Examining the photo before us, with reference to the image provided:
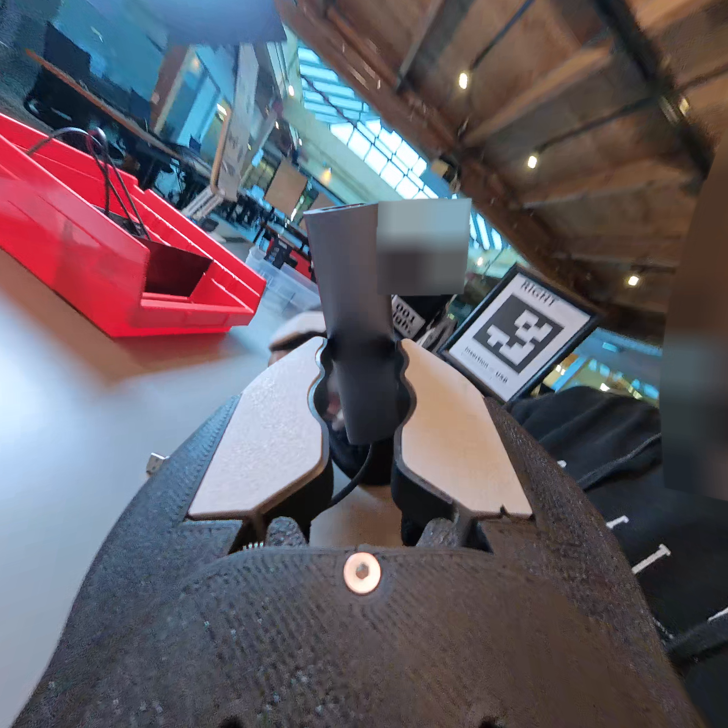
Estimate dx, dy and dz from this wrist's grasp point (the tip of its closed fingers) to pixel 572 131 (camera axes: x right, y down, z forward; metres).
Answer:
(2.256, -2.509, 3.162)

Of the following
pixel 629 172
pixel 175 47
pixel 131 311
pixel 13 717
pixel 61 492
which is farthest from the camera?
pixel 175 47

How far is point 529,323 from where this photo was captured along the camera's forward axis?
75.7cm

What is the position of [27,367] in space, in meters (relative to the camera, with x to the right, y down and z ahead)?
(-0.249, 0.003, 0.226)

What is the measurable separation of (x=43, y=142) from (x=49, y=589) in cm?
49.2

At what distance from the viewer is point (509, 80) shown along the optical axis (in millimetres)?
3271

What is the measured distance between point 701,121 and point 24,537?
13.541 feet

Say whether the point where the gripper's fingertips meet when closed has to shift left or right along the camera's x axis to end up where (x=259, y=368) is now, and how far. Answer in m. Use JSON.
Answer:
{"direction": "left", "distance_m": 0.156}

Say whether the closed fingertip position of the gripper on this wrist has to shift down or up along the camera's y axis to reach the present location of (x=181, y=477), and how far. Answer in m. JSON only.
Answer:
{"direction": "down", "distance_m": 0.035}

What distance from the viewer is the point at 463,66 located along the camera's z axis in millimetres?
3488

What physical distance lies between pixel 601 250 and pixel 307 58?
514.3cm

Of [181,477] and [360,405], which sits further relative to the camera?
[360,405]

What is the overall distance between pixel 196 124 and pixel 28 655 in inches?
261.63

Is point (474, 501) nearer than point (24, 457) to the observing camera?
Yes

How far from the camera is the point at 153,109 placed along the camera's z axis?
13.318ft

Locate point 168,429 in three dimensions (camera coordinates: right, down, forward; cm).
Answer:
(-16.7, 5.5, 26.0)

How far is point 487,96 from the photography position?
365.2 centimetres

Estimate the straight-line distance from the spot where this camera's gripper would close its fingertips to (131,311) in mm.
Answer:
268

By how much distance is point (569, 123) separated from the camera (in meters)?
3.242

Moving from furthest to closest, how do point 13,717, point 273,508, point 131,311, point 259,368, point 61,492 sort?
point 259,368 > point 131,311 > point 61,492 > point 13,717 > point 273,508

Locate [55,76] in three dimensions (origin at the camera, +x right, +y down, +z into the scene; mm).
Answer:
(-2341, -2182, 2320)

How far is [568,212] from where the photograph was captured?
14.759ft

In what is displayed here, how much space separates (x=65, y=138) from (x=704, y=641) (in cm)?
402.9

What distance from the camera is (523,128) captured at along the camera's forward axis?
3.706 meters

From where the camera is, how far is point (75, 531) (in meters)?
0.166

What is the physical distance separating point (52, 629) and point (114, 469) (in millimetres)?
91

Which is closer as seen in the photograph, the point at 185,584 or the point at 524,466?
the point at 185,584
